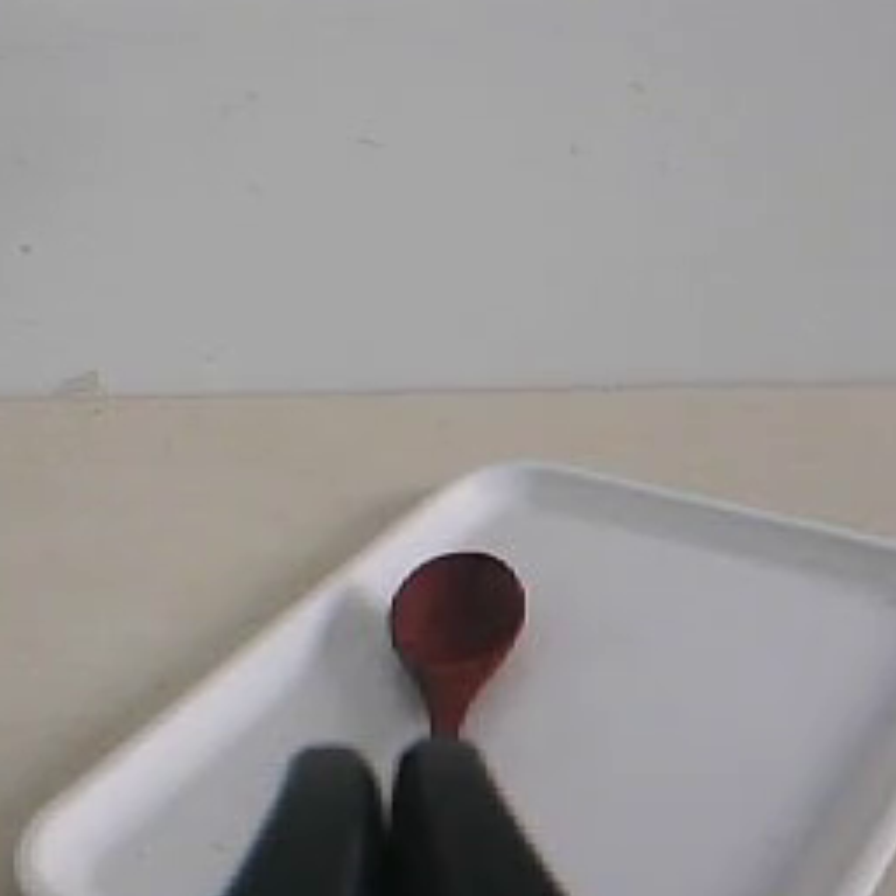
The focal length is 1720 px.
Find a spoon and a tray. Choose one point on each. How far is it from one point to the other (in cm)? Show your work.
Spoon: pixel (460, 603), depth ≈ 52.7 cm
Tray: pixel (726, 715), depth ≈ 49.5 cm
Difference in the image plane ≈ 8.0 cm
Depth difference = 52.7 − 49.5 = 3.2 cm
Straight-line distance = √(difference in the image plane² + depth difference²) = √(8.0² + 3.2²) = 8.6 cm
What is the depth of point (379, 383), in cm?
71.3
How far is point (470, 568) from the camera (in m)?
0.54
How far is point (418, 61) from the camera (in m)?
0.65
